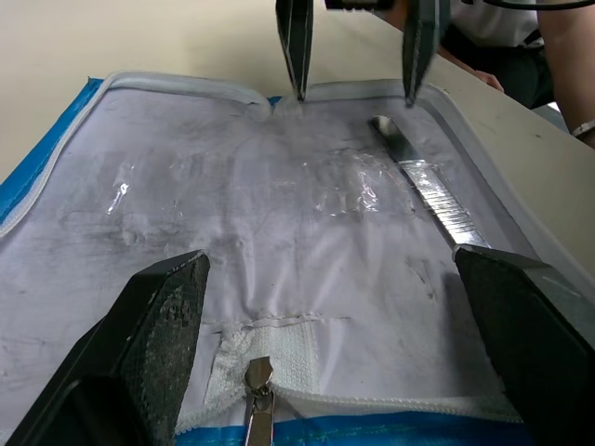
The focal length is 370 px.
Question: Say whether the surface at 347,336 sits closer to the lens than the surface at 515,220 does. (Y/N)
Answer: Y

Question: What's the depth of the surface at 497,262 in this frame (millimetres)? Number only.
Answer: 80

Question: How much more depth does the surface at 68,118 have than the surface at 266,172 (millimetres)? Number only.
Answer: 31

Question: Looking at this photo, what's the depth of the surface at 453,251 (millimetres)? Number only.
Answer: 108

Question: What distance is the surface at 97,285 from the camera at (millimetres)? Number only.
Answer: 96

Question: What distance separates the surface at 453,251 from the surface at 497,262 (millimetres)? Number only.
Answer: 29

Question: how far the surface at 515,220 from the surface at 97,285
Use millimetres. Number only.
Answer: 128

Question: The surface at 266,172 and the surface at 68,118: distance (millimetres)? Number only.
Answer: 103

